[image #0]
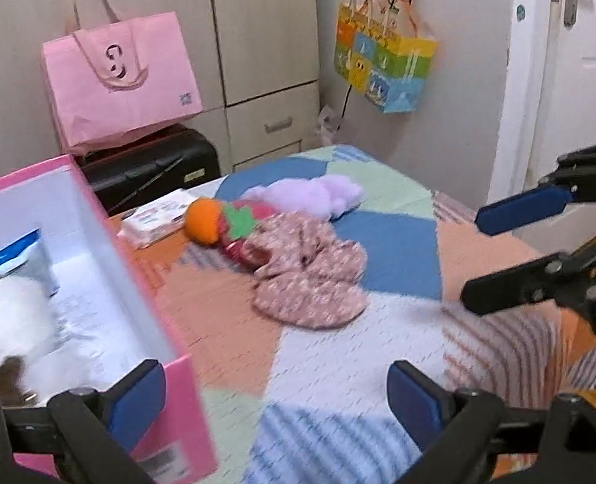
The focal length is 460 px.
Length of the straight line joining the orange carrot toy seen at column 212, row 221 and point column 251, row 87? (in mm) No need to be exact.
937 mm
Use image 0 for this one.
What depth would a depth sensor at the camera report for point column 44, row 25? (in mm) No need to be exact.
821 mm
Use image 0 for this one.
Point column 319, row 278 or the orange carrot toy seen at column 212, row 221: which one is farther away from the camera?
the orange carrot toy seen at column 212, row 221
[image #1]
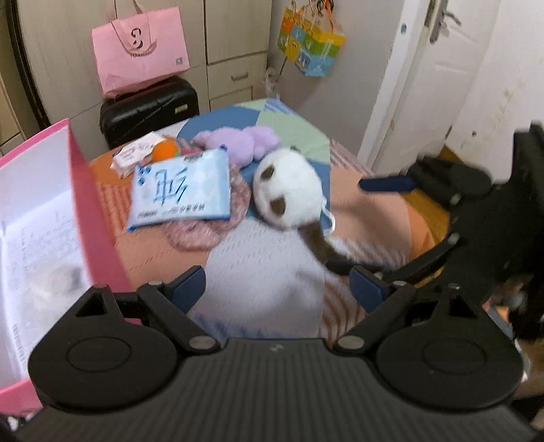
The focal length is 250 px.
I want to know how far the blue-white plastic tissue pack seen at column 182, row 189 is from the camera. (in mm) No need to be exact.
265 mm
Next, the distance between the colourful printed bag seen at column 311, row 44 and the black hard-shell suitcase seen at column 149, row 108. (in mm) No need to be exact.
603 mm
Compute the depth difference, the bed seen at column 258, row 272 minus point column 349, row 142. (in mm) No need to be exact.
-757 mm
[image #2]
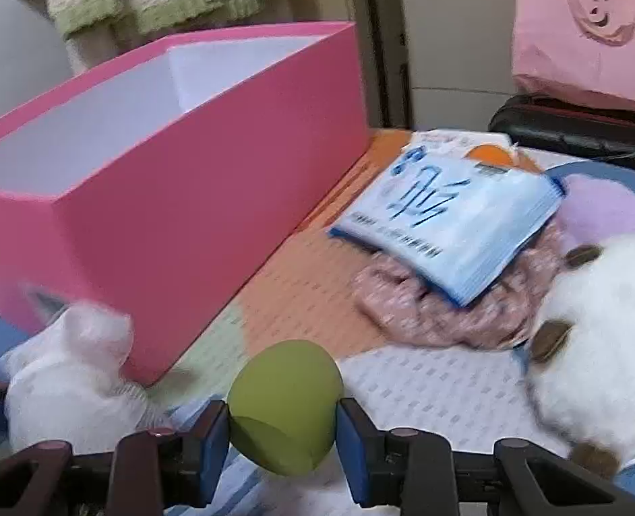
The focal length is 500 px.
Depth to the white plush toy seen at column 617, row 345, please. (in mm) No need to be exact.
150 mm
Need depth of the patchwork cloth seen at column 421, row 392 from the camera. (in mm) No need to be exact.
214 mm
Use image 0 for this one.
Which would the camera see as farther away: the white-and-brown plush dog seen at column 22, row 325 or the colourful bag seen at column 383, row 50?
the colourful bag
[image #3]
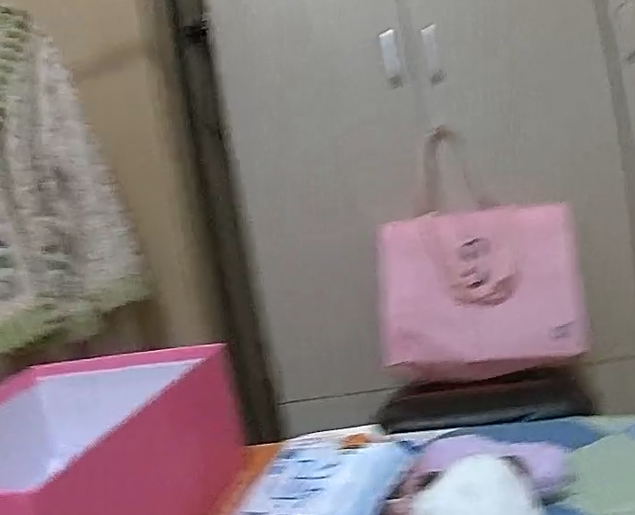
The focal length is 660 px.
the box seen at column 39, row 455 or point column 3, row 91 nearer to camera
the box seen at column 39, row 455
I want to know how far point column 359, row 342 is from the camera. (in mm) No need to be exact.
1234 mm
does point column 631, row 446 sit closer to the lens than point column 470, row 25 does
yep
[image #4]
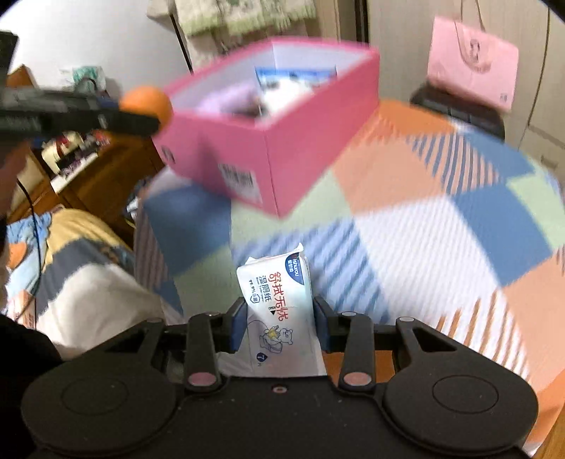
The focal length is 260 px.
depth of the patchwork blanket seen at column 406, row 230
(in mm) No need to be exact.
245 mm
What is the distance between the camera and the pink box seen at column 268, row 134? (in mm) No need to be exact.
197 mm
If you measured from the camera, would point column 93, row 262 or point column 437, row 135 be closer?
point column 437, row 135
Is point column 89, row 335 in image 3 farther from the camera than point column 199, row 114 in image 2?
yep
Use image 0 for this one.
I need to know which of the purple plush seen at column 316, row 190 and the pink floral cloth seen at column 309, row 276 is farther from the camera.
the purple plush
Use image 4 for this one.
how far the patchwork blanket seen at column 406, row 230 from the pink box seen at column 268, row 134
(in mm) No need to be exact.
163 mm
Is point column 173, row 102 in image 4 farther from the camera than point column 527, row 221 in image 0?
yep
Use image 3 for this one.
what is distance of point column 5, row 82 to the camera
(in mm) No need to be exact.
1161 mm
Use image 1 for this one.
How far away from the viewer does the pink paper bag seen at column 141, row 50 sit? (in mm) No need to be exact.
633 mm
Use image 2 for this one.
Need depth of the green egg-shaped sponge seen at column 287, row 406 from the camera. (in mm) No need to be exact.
136 mm
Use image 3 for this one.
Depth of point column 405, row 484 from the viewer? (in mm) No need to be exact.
395 mm
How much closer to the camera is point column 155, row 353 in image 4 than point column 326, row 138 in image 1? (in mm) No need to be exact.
344 mm
